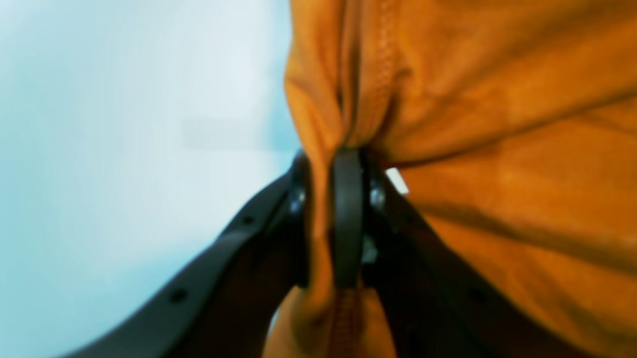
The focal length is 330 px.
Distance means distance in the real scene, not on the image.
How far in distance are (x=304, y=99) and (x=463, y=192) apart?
2.66 inches

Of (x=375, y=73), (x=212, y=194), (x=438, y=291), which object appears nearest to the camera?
(x=438, y=291)

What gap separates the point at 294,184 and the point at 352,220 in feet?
0.06

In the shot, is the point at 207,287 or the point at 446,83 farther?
the point at 446,83

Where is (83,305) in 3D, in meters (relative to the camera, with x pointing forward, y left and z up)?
(0.162, 0.115, -0.062)

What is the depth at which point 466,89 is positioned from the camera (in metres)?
0.11

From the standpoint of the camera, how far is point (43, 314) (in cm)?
16.4

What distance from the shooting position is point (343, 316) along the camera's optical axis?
9.9cm

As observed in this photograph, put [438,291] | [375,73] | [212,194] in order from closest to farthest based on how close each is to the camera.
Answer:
[438,291]
[375,73]
[212,194]

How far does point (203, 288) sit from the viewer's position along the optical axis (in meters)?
0.06

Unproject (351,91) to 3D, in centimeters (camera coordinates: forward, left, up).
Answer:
(10.3, -1.0, 2.8)

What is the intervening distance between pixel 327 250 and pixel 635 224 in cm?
11.9

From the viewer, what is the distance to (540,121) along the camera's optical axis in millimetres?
115

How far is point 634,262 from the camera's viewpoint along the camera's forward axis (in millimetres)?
120

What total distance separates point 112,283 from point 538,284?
0.621 feet

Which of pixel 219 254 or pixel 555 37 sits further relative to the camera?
pixel 555 37

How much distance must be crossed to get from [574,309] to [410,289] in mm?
100

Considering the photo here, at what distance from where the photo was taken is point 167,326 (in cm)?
5.5

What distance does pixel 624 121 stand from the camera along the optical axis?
4.61 inches

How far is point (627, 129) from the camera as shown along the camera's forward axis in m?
0.12

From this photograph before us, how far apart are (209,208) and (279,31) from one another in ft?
0.26

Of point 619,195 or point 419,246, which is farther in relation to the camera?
point 619,195

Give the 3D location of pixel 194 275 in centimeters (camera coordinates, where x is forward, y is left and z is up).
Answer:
(6.6, 2.5, -1.9)
